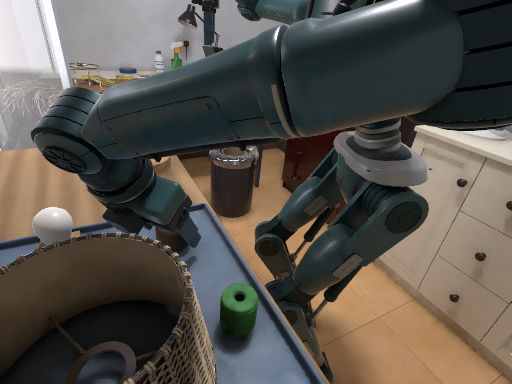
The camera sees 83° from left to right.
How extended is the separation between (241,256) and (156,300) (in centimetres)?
13.3

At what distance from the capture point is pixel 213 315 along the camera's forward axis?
14.09 inches

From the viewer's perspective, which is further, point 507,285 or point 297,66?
point 507,285

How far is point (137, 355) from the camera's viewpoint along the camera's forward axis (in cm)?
30.8

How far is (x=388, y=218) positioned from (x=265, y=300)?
0.390 m

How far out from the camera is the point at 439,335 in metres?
1.287

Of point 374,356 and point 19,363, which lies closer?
point 19,363

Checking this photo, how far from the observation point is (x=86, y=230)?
46.7 centimetres

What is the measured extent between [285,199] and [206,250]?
5.760ft

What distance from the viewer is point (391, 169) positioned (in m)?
0.634

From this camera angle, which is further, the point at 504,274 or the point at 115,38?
the point at 115,38

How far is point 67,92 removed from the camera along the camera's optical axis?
9.75 inches

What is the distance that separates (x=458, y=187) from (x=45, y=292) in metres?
1.354

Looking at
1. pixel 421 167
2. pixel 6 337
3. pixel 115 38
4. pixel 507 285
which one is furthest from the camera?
pixel 115 38

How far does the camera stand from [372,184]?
692 millimetres

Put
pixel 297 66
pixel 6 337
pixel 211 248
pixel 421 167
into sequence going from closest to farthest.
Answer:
pixel 297 66 → pixel 6 337 → pixel 211 248 → pixel 421 167

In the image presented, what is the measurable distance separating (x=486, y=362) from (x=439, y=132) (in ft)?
3.187

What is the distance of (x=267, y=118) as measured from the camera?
16.5 cm

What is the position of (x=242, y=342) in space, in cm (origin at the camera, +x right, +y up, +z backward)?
(-1.5, -17.2, -33.1)

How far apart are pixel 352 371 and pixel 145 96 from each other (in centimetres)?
127.3

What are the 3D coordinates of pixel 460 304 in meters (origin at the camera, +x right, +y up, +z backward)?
(0.874, -0.481, -1.236)

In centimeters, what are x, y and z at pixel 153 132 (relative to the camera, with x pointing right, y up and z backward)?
(-7.4, 4.3, -20.9)

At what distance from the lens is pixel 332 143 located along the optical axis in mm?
1731
